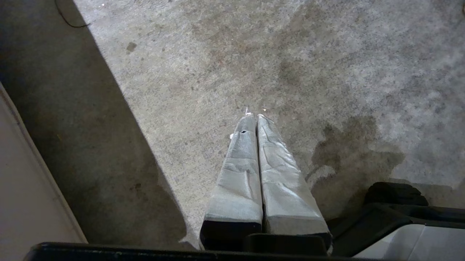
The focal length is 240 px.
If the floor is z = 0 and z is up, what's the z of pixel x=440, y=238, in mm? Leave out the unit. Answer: 229
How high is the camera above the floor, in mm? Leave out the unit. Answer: 547
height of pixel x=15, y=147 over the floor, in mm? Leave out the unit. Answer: 181
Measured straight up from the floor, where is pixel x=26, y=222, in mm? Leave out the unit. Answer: 229
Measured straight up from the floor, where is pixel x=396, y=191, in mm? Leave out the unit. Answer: 95
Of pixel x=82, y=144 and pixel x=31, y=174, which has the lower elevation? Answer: pixel x=82, y=144
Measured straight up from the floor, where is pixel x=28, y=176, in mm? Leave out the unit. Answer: 188
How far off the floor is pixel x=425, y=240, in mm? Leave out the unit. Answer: 230
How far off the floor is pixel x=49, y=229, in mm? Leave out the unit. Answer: 200
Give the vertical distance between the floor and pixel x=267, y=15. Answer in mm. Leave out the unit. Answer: 0
